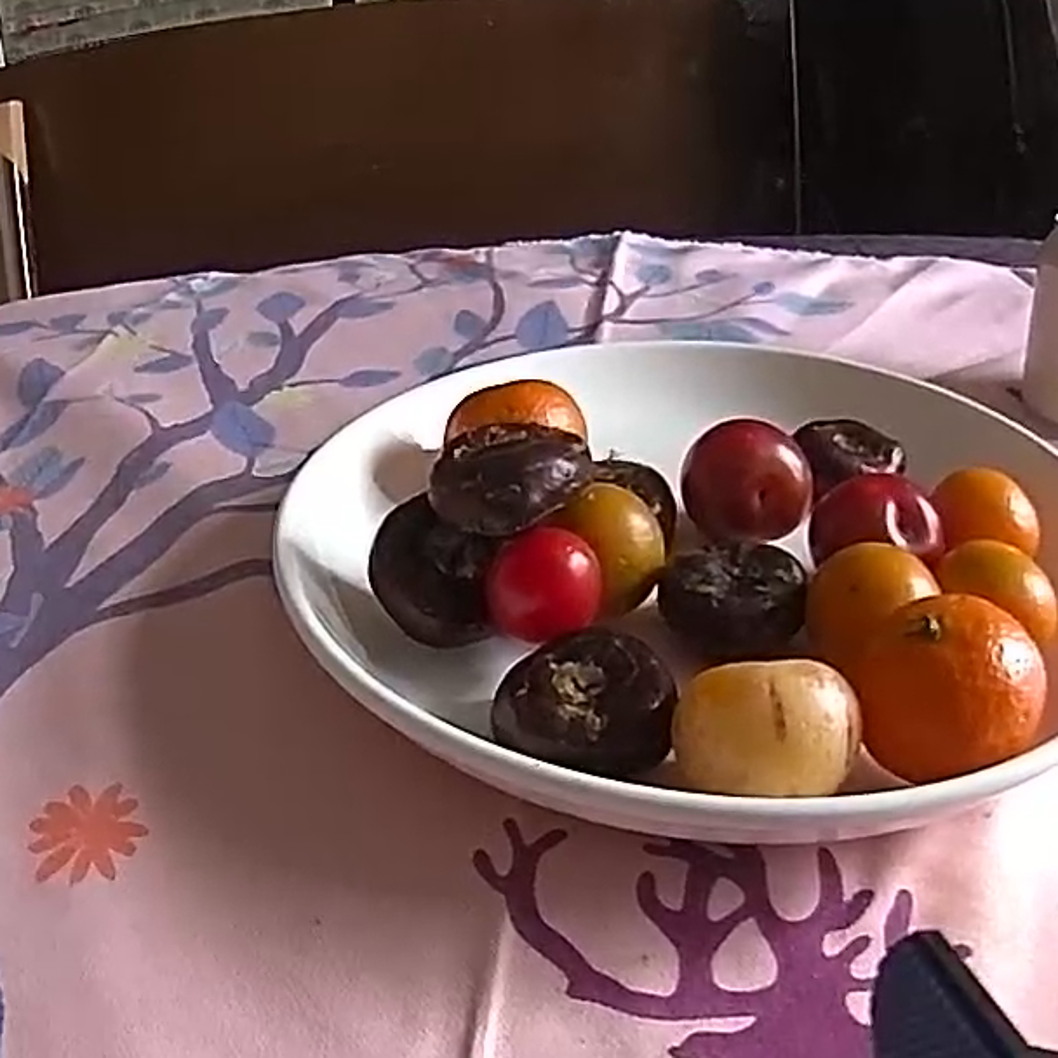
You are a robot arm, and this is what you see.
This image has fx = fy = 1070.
[request] The fruit @ (x=754, y=731) and the white bowl: which one is nearer to the camera?
[reply] the fruit
[request] Could you tell me the width of the fruit @ (x=754, y=731)? A rough figure will do.
[reply] 1 inch
[request] If you stretched a string from the white bowl @ (x=646, y=401) straight to the fruit @ (x=754, y=731), how long would it be? A rough figure will do.
[reply] 8 inches
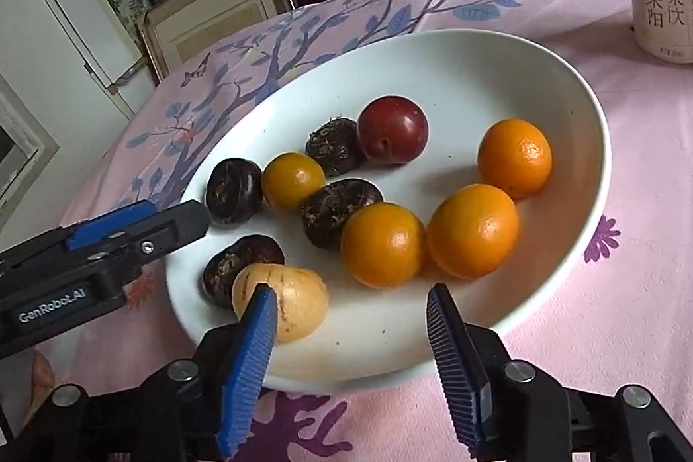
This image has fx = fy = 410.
[request] The white plate and the orange @ (x=474, y=228): which one is nearer to the camera?
[reply] the orange
[request] If you stretched a string from the drink can @ (x=661, y=22) straight to the white plate @ (x=470, y=79), how long would it be? A rough figure will do.
[reply] 6 inches
